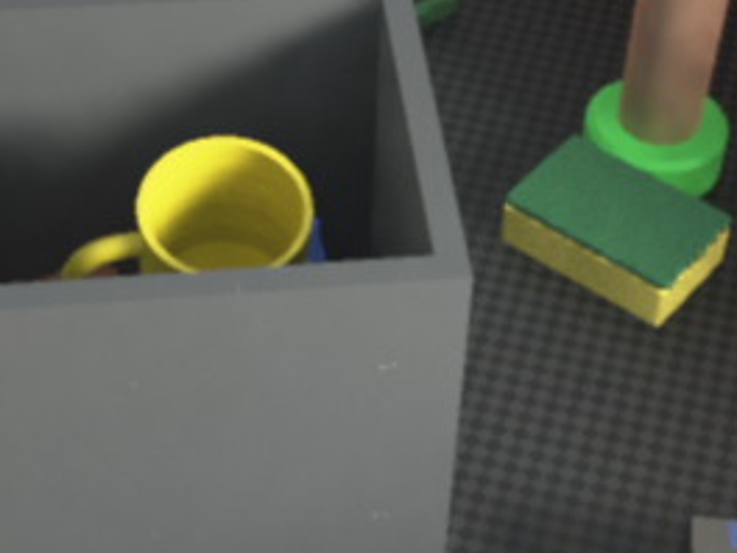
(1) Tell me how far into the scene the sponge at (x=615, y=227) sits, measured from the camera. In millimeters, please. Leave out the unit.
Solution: 986
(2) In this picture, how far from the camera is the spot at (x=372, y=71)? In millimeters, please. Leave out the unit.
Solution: 859
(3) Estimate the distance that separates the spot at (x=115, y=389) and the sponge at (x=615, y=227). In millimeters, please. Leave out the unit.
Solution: 367
